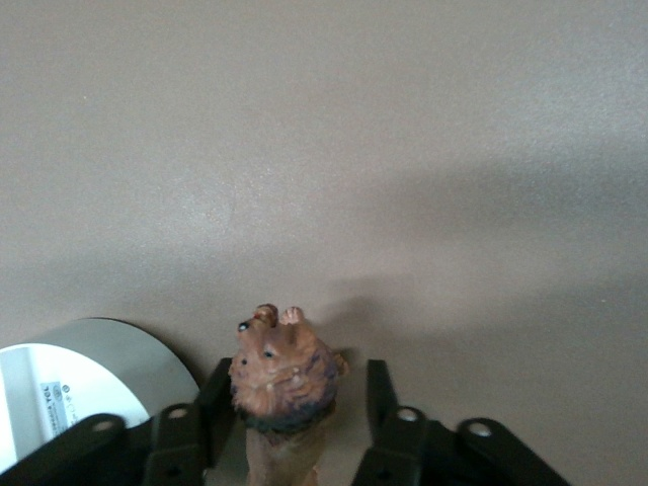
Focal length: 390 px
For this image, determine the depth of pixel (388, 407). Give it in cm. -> 12.3 centimeters
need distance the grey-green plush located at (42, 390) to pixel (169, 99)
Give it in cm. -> I can't find the grey-green plush in this picture.
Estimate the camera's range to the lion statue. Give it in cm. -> 11.3 centimeters
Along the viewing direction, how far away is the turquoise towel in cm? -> This photo doesn't show any turquoise towel.
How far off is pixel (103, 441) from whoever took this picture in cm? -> 10.2 centimeters
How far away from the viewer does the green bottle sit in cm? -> I can't tell, because I don't see any green bottle.
